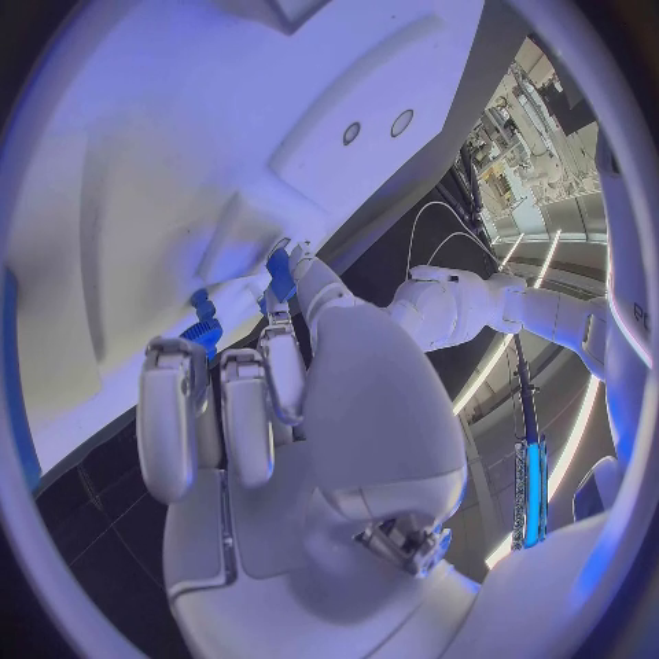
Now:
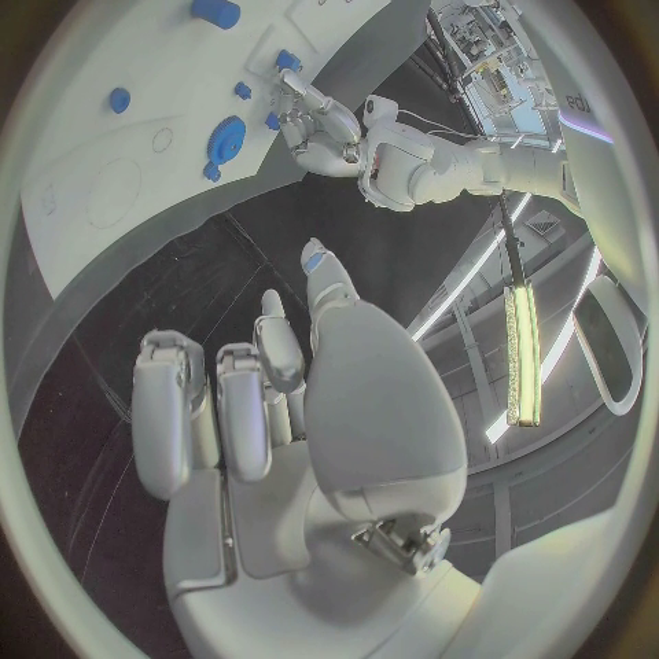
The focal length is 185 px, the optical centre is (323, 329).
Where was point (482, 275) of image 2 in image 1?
[488, 383]
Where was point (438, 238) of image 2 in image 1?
[446, 364]
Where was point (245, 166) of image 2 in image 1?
[233, 336]
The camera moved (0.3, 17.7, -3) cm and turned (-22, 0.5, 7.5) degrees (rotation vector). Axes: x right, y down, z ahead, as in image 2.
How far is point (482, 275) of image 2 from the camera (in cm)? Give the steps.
In image 1: (488, 383)
Lens distortion: too large to triangulate
Depth by eye ~ 260.0 cm
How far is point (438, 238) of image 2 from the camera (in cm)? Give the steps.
In image 1: (446, 364)
Lens distortion: too large to triangulate
Depth by eye ~ 110.2 cm
